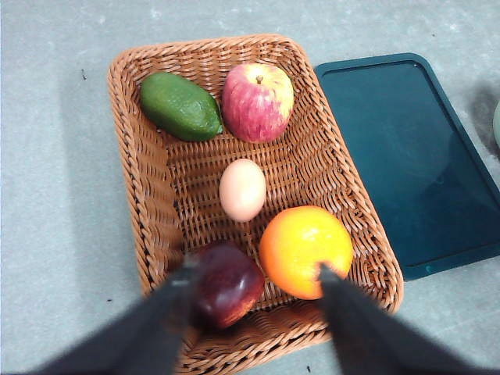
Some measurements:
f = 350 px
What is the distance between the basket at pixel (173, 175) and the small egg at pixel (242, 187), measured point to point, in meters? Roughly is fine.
It comes to 0.08 m.

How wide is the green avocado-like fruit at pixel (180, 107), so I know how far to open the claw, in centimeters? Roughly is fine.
Around 5 cm across.

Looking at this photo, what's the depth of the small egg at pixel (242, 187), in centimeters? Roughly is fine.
It's about 31 cm away.

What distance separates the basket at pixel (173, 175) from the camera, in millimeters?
Estimated at 353 mm.

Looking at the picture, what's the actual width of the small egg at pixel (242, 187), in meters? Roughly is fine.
Around 0.04 m across.

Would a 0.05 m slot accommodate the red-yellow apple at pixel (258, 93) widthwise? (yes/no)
no

